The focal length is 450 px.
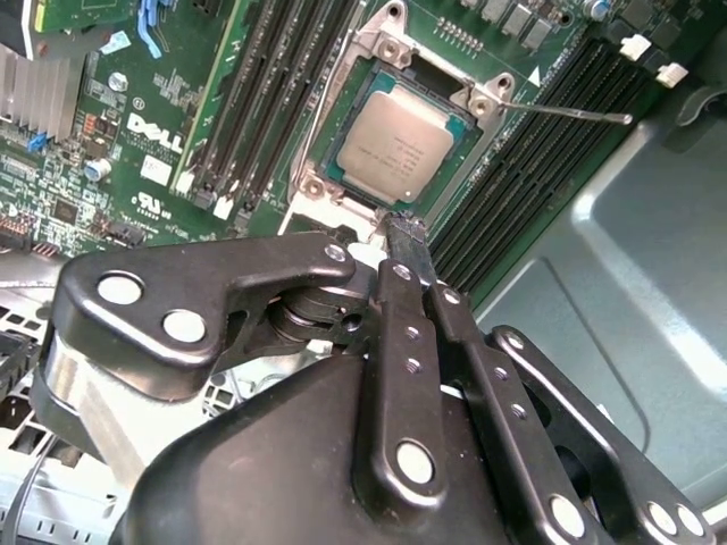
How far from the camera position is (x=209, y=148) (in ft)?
0.672

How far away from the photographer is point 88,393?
0.222 ft

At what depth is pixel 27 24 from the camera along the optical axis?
0.403 ft

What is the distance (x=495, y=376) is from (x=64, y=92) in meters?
0.206

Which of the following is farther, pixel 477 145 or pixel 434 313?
pixel 477 145

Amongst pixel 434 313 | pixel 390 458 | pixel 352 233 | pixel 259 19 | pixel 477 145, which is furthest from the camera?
pixel 352 233

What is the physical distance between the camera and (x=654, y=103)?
0.197 meters

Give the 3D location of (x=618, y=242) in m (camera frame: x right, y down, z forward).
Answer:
(0.109, -0.012, 0.190)

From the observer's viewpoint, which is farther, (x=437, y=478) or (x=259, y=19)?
(x=259, y=19)

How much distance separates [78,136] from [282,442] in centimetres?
21.0

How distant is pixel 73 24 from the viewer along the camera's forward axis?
0.441 ft

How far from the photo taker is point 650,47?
6.56 inches

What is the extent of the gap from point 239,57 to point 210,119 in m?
0.029

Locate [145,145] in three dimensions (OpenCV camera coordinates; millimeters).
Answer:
(-103, -59, 212)

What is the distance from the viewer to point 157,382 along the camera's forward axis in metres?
0.066

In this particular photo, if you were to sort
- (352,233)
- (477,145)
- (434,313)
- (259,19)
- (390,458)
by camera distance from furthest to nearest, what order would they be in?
(352,233), (477,145), (259,19), (434,313), (390,458)

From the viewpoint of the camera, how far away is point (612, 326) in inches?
6.65

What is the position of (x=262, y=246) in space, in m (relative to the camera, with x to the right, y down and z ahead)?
(-0.022, -0.005, 0.101)

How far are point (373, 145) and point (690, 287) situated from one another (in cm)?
13.3

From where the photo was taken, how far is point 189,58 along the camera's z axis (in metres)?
0.191

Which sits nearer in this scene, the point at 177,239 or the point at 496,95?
the point at 496,95

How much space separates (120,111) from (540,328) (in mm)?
216

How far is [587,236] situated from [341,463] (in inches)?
7.11
